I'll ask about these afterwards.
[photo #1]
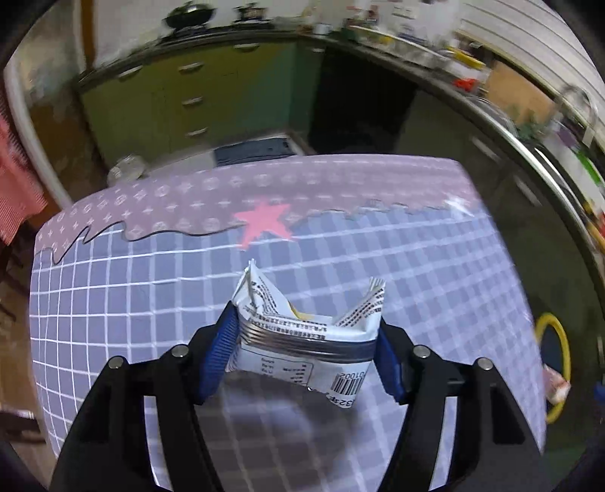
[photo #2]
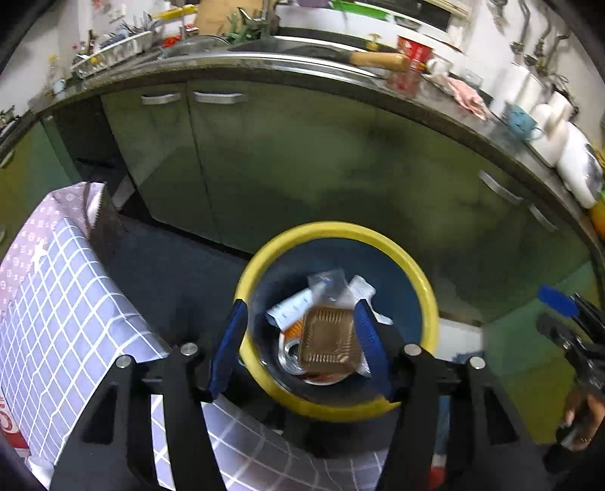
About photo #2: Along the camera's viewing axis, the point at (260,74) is 33.2 centimetres out.
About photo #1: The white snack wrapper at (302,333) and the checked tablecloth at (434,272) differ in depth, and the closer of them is the white snack wrapper.
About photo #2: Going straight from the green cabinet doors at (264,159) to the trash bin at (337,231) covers 30.8 centimetres.
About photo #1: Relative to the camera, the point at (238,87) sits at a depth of 107.8 centimetres.
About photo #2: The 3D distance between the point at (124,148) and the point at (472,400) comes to 94.1 centimetres.
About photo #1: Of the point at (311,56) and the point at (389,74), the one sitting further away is the point at (311,56).
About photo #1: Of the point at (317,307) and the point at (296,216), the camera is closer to the point at (317,307).
